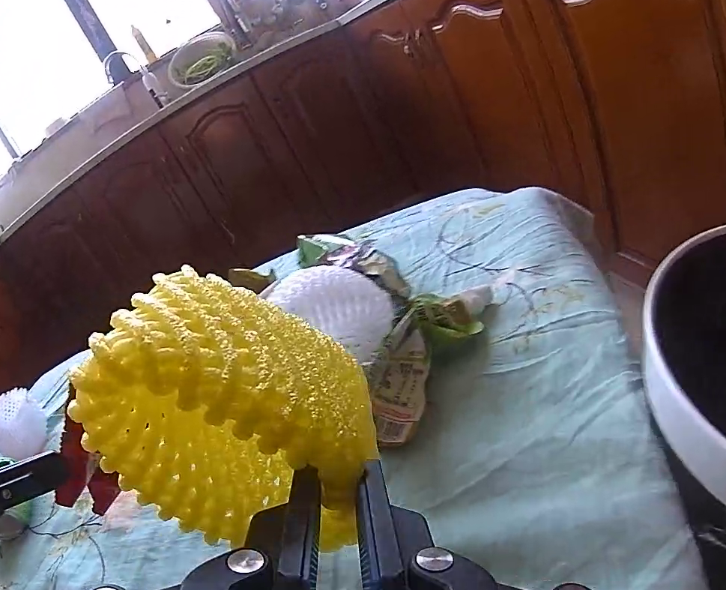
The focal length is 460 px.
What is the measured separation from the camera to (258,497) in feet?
0.417

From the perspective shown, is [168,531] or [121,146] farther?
[121,146]

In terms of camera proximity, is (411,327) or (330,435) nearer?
(330,435)

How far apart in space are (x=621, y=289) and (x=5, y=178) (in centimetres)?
234.6

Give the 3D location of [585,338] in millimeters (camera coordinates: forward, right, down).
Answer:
(242, 128, 22)

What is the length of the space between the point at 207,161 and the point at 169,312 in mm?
1499

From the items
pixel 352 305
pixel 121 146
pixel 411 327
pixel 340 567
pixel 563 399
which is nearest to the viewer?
pixel 340 567

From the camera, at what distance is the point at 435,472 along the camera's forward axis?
0.708 ft

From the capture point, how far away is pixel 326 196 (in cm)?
162.9

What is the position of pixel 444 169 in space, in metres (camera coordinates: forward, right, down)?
(1.432, 0.263, -0.407)

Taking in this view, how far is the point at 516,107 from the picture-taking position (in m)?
0.910

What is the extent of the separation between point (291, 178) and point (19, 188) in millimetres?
1301

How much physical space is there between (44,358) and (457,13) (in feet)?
5.063

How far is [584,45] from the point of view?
24.59 inches

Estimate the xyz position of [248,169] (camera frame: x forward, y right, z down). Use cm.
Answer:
(150.8, -38.3, -43.5)

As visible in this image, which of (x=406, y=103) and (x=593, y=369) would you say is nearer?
(x=593, y=369)

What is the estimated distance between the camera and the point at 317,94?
148.3 cm

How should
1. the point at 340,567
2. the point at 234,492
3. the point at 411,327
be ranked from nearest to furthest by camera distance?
the point at 234,492, the point at 340,567, the point at 411,327

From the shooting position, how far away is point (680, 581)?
0.118 meters

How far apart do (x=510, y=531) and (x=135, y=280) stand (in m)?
1.594

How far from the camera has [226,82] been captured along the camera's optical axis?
1374mm

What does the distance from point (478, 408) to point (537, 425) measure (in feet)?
0.119

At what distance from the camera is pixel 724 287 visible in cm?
22.5
